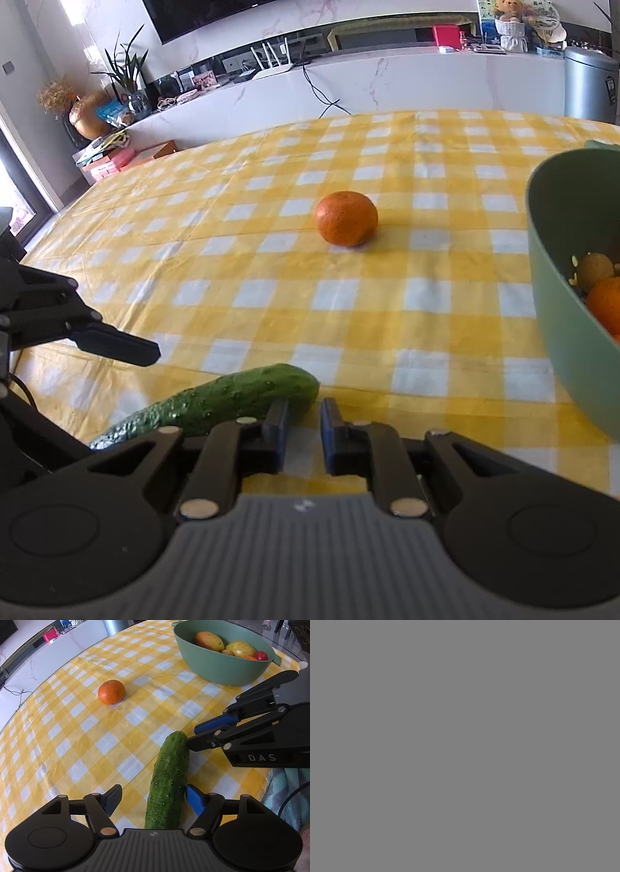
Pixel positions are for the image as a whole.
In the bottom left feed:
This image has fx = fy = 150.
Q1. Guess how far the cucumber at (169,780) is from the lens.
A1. About 13.8 cm.

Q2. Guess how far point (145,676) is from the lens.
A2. About 27.9 cm.

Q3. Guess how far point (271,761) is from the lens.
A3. About 7.8 cm.

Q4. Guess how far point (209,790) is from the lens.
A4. About 17.4 cm.

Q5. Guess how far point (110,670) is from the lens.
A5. About 31.0 cm.

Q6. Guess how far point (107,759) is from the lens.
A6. About 21.0 cm.

